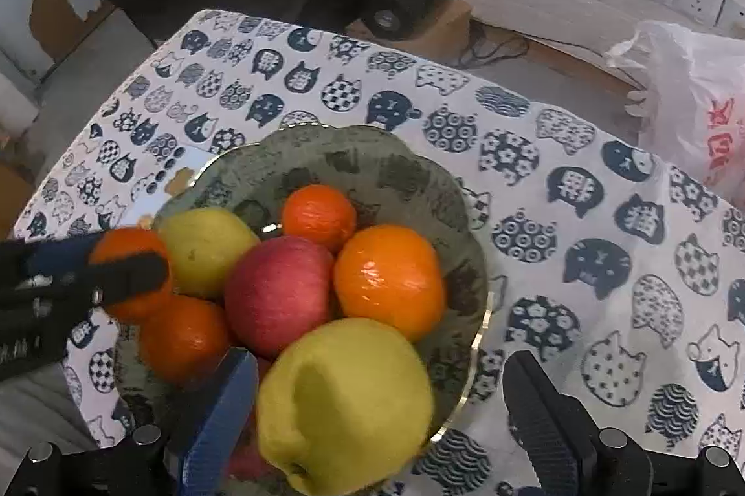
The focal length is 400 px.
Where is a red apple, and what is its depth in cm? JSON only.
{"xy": [279, 292], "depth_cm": 19.1}
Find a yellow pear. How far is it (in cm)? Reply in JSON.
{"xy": [204, 244], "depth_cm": 23.0}
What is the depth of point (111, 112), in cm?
39.8
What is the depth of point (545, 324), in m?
0.201
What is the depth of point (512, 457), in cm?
17.2
